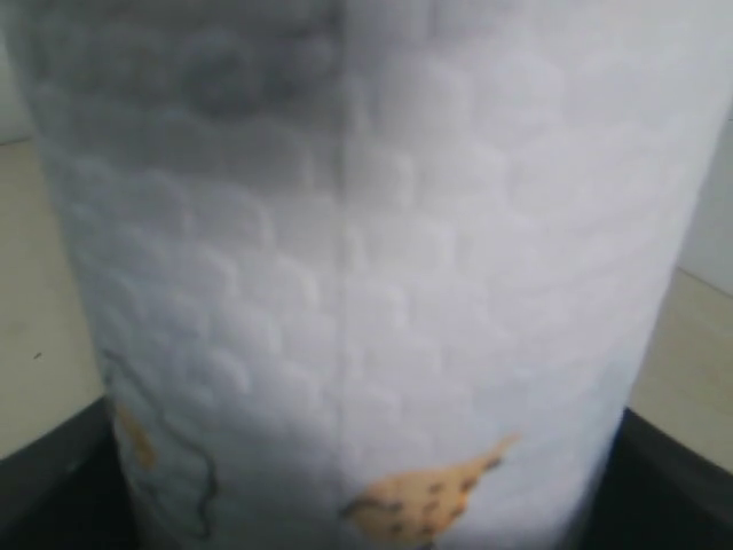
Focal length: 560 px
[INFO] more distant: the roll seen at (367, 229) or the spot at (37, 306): spot at (37, 306)
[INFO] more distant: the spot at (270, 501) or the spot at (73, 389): spot at (73, 389)
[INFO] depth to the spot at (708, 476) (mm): 69
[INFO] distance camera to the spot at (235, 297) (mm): 55
